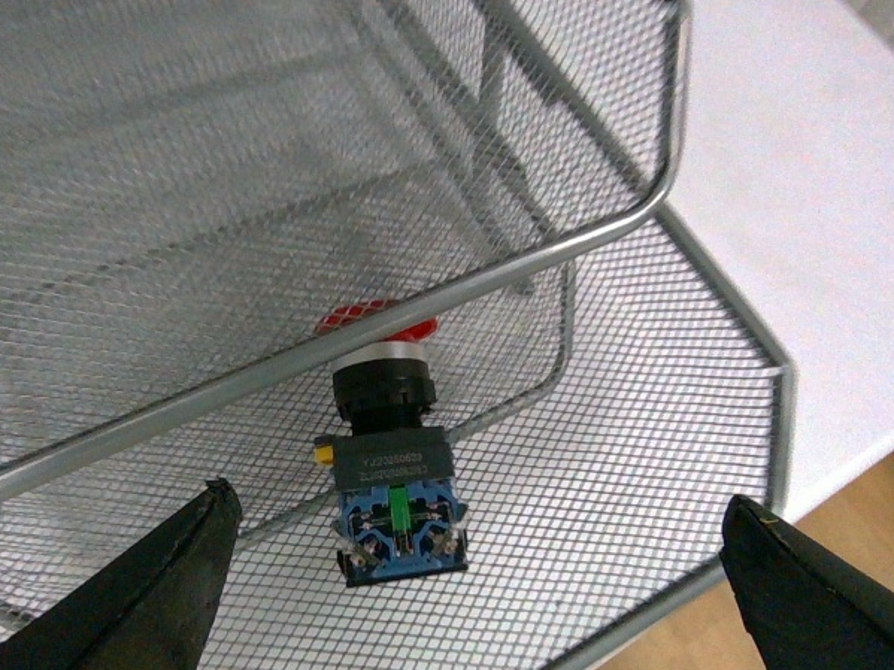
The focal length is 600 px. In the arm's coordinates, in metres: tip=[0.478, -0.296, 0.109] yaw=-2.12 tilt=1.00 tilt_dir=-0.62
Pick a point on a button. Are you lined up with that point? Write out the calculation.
Button: pixel (390, 490)
Spot straight below the gripper: (418, 554)
Error right in the picture ≈ -0.009 m
Error up in the picture ≈ 0.016 m
Picture right, in the arm's axes = (cos(yaw), sin(yaw)) = (cos(-2.12), sin(-2.12)) = (-0.522, -0.853)
Picture up, in the arm's axes = (-sin(yaw), cos(yaw)) = (0.853, -0.522)
Move = error right × picture right + error up × picture up = -0.009 × (-0.522, -0.853) + 0.016 × (0.853, -0.522) = (0.018, -0.001) m
New position = tip + move = (0.478, -0.296) + (0.018, -0.001) = (0.496, -0.297) m
Length of the move = √(0.018² + (-0.001)²) = 0.018 m
Lined up (within 0.02 m)? 0.018 < 0.02, so yes
